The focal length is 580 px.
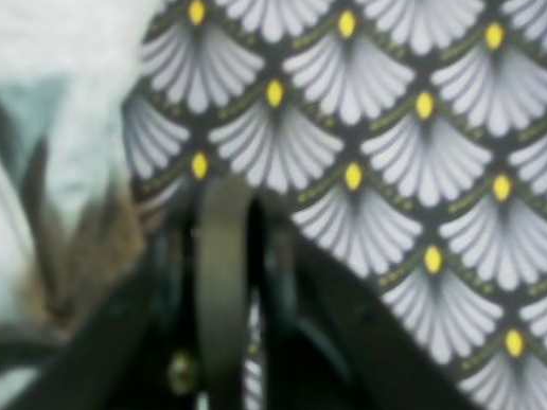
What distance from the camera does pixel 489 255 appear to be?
151 mm

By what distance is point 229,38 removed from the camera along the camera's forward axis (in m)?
0.15

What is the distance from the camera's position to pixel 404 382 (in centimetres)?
7.0

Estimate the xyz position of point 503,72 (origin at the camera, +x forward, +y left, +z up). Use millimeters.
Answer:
(161, -60, 34)

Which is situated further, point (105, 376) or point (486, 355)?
point (486, 355)

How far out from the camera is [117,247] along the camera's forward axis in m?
0.13

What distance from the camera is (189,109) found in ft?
0.49

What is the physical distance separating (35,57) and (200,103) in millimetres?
43

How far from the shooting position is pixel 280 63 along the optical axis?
0.15 m

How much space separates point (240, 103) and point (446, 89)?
5.4cm

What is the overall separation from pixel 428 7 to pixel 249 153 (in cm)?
6.2

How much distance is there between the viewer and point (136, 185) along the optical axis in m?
0.14

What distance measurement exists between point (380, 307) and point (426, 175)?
76 millimetres

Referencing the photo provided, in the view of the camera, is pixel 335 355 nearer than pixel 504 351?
Yes

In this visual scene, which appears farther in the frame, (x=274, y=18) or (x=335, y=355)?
(x=274, y=18)

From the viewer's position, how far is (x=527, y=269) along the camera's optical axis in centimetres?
15.1

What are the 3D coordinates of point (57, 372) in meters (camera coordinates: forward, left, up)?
(0.071, 0.028, -0.021)

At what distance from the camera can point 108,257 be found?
0.13 metres

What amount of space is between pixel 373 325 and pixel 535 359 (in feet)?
0.29

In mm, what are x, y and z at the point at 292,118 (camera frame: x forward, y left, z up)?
(152, -4, 22)

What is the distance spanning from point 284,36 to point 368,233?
5.5cm
